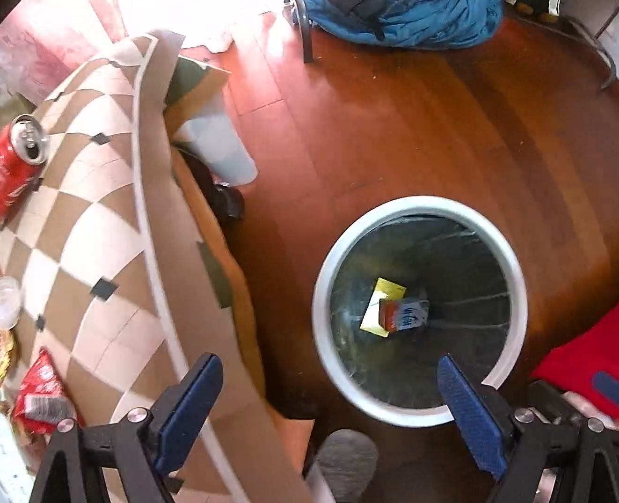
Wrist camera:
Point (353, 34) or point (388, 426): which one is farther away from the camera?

point (353, 34)

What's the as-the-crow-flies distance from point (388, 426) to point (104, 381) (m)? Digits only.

0.546

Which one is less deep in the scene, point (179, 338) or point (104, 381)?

point (104, 381)

